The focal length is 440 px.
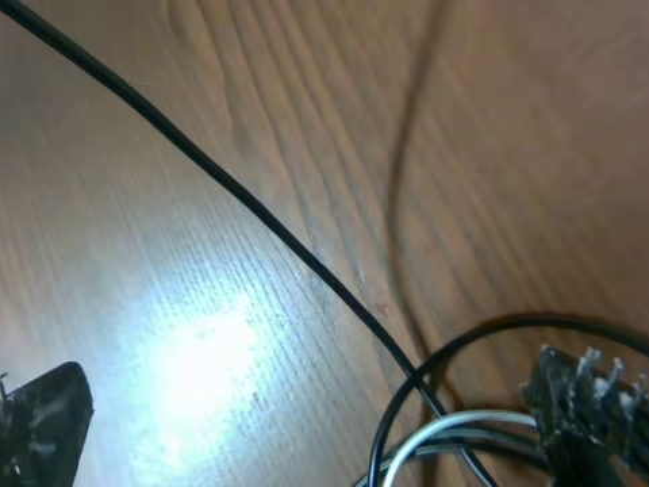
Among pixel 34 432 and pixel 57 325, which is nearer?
pixel 34 432

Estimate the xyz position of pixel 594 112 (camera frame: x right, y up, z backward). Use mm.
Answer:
(112, 54, -188)

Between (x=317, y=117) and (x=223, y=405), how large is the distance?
0.508ft

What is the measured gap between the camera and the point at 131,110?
0.835ft

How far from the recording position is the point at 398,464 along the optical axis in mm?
197

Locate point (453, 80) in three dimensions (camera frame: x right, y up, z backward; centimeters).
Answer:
(5.9, 7.5, -20.5)

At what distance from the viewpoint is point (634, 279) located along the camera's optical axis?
180 mm

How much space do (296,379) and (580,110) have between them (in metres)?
0.174

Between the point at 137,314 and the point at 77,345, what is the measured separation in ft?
0.155

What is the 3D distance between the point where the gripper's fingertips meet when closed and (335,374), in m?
0.118

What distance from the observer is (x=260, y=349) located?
220 mm

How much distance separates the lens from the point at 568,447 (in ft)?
0.282

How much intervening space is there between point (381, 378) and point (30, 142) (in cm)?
26.6

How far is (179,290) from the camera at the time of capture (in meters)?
0.236

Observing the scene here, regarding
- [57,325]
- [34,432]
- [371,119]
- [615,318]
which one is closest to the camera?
[34,432]

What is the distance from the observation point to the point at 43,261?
26.5cm

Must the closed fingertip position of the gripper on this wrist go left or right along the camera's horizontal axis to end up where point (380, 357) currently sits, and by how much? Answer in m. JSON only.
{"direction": "right", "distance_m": 0.032}

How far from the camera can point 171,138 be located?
0.245m

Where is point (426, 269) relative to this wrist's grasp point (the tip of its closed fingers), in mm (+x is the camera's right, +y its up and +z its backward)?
(52, 23, -107)

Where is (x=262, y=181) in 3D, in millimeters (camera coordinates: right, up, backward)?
(-32, 32, -227)

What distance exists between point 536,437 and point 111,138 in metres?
0.269

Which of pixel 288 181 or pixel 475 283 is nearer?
pixel 475 283

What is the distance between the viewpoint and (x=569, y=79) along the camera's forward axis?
0.191m

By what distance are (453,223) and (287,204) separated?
0.081 metres

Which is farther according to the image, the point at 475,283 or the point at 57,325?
the point at 57,325

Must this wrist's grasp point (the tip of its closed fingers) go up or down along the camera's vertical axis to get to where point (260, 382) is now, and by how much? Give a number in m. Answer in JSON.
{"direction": "down", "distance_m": 0.035}

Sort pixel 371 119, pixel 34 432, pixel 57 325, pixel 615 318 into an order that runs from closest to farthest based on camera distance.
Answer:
pixel 34 432 < pixel 615 318 < pixel 371 119 < pixel 57 325
